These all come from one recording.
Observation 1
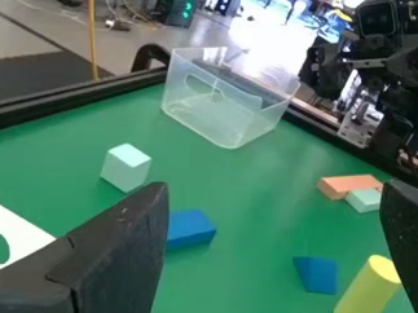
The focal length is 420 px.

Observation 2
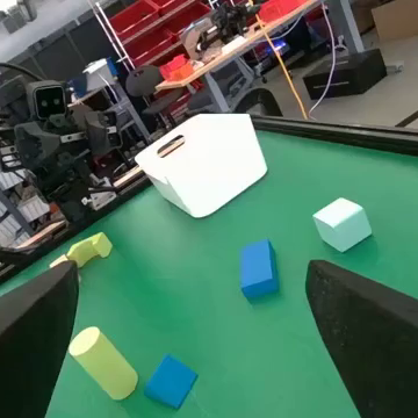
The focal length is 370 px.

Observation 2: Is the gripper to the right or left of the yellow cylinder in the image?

Right.

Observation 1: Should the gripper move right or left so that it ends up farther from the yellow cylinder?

Left.

